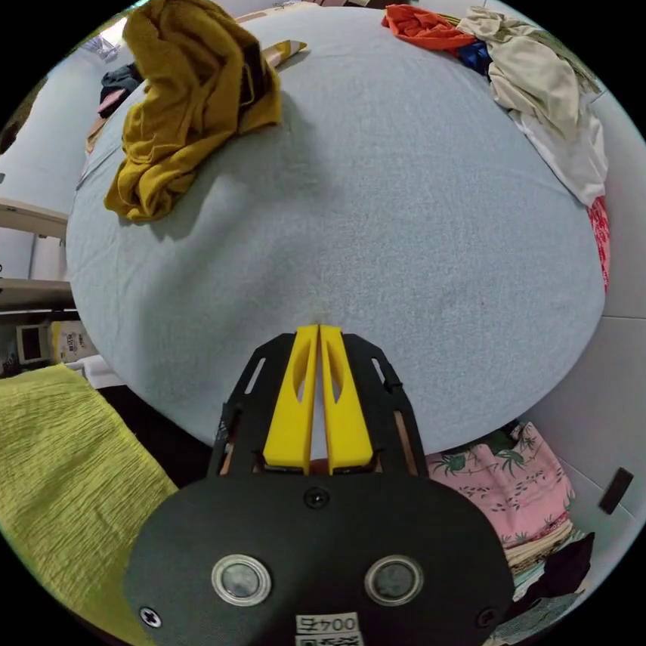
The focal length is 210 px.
1. So how far away from us is the point at (340,284) in this picture?
0.184m.
2. Estimate the distance from the camera to the point at (477,481).
0.476m.
3. Is the separation between the point at (420,169) and the camera under 0.1m? (Y/N)
N.
4. how far the point at (477,481) from the point at (465,266)
0.776m.
5. What is the distance between the camera and the point at (456,345)?
0.177m.
6. How far does the point at (476,433) sit from the point at (340,284)?
0.217m.
